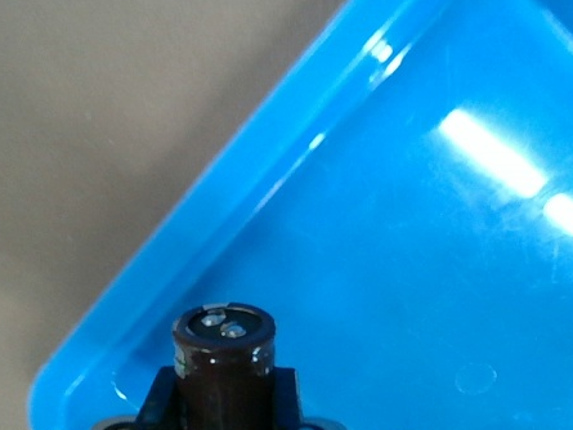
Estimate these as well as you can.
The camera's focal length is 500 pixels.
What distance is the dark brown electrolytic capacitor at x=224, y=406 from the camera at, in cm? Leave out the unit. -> 13.8
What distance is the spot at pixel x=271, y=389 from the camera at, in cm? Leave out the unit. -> 14.6
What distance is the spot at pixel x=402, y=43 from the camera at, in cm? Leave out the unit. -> 16.5
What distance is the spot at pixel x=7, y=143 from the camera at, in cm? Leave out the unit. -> 18.2
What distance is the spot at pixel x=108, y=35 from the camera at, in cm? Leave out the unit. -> 17.1
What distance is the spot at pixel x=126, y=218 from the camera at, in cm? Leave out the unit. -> 18.9
